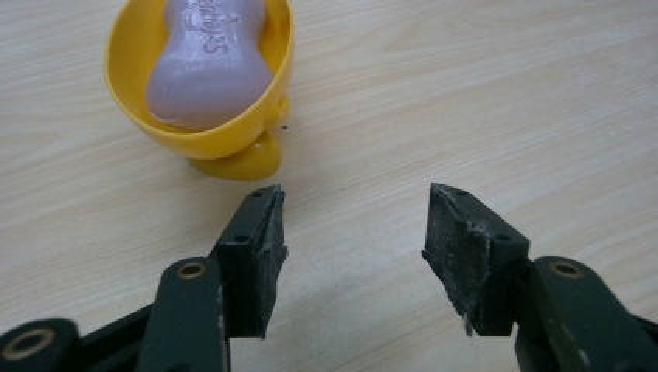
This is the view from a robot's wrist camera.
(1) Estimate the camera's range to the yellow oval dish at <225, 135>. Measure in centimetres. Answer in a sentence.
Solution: Along the camera's viewing axis, the yellow oval dish at <225, 135> is 11.8 cm out.
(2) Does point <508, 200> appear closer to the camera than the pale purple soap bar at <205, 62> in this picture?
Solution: No.
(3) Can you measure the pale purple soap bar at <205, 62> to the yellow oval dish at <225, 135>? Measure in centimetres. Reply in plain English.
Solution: Straight-line distance, the pale purple soap bar at <205, 62> to the yellow oval dish at <225, 135>: 3.1 cm.
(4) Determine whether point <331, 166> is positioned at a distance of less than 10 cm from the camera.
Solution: No.
